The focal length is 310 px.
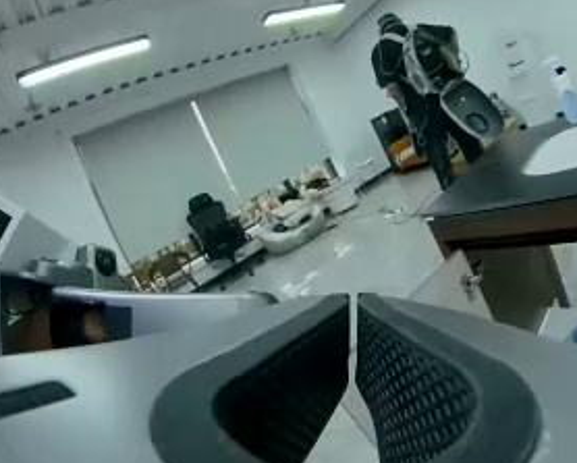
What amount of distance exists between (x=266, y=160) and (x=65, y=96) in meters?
2.858

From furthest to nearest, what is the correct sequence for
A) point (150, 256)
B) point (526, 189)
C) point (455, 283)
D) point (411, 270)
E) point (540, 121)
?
point (150, 256), point (540, 121), point (411, 270), point (455, 283), point (526, 189)

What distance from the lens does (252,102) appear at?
15.198ft

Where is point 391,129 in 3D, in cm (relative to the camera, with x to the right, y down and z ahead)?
(157.8, -154.0, 447.3)

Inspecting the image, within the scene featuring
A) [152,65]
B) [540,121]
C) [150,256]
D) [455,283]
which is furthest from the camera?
[150,256]

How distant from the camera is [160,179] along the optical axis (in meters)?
4.260

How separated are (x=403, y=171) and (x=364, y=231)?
1963 mm

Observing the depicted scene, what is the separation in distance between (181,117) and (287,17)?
7.214 ft

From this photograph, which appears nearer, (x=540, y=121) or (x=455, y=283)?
(x=455, y=283)

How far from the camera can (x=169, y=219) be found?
4.319 metres

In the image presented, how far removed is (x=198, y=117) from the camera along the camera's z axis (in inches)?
172.27

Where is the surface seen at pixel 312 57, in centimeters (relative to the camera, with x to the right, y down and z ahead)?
(32.5, -291.2, 472.2)

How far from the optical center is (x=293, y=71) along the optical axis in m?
4.682

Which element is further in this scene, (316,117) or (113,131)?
(316,117)

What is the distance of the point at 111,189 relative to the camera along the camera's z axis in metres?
4.042

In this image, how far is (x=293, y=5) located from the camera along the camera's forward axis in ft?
10.984

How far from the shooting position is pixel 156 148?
421.1cm

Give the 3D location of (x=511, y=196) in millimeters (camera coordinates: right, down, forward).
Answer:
(376, -42, 450)

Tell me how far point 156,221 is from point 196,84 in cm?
198.3

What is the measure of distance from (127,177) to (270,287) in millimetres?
2490

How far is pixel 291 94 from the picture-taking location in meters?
4.834

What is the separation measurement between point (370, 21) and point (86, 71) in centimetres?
401.2
